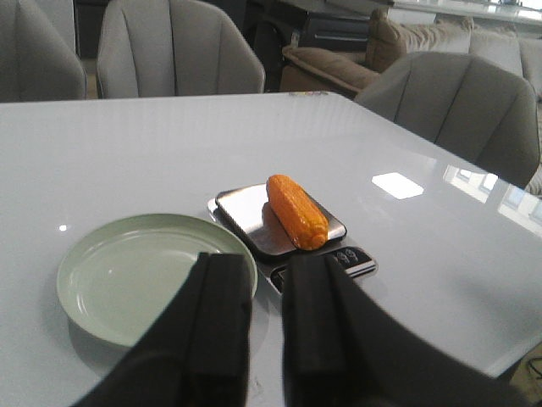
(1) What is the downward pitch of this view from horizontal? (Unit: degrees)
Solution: about 32 degrees
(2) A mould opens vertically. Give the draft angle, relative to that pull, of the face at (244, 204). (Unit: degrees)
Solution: about 89 degrees
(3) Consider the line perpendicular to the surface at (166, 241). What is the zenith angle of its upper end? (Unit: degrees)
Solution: about 6 degrees
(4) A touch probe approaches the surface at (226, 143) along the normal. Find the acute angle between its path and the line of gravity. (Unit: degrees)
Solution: about 0 degrees
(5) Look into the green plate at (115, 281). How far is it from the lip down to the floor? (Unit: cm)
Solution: about 2.1 centimeters
